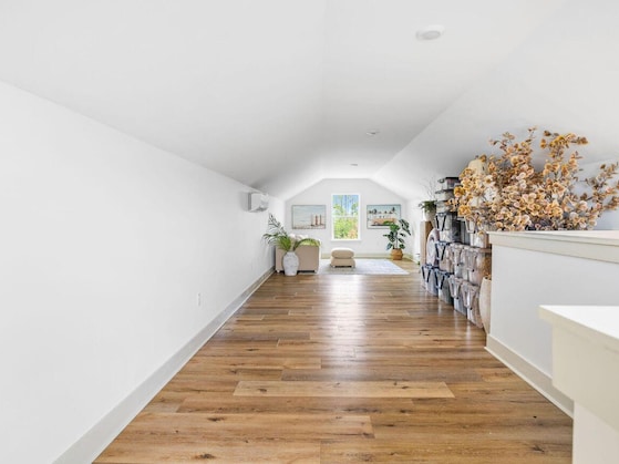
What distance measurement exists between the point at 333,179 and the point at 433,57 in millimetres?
8533

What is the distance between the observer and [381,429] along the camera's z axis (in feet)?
6.83

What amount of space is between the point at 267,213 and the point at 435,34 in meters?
5.53

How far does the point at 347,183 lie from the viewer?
36.7ft

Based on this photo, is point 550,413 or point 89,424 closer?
point 89,424

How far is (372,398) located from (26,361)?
1833 millimetres

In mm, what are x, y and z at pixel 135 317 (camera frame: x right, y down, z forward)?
(-1012, 495, 2272)

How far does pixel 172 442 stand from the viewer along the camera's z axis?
1936 mm

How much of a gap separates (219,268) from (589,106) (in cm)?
337

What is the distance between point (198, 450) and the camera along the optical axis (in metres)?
1.88

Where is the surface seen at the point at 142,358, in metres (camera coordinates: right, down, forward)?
(-1.00, 0.75, 2.34)

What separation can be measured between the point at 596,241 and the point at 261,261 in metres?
5.29

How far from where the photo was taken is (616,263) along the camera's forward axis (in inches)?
79.1

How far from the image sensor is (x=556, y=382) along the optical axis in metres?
0.74

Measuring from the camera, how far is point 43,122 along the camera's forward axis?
1.50 metres

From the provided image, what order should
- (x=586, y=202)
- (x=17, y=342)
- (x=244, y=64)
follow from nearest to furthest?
(x=17, y=342)
(x=244, y=64)
(x=586, y=202)

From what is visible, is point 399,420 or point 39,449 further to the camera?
point 399,420

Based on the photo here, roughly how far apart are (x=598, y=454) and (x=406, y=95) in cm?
319

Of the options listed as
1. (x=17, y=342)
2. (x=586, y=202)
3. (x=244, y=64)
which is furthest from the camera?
(x=586, y=202)

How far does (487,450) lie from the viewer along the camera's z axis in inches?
75.3

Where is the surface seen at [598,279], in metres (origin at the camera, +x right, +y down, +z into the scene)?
(1.51, 0.25, 2.13)

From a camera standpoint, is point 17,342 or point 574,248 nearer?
point 17,342

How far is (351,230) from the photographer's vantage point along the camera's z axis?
445 inches
